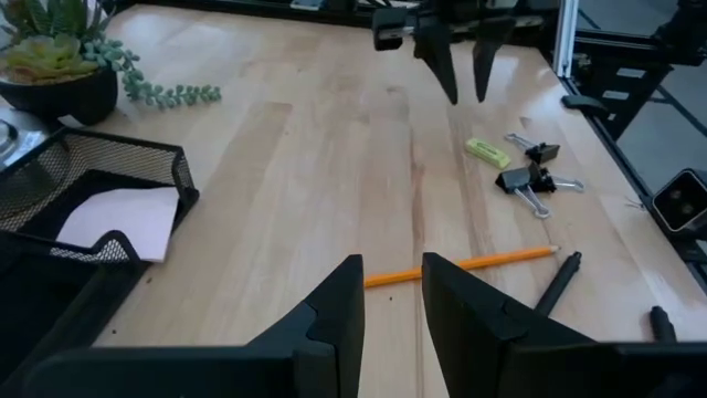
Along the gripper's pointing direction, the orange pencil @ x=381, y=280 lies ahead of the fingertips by 5.1 inches.
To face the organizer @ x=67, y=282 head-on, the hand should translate 7.7 inches left and 2.7 inches down.
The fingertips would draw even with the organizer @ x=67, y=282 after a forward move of 3.8 inches.
